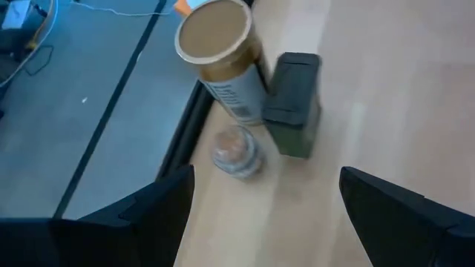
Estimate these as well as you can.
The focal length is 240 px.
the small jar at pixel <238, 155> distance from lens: 19 cm.
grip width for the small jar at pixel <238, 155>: 4 cm.
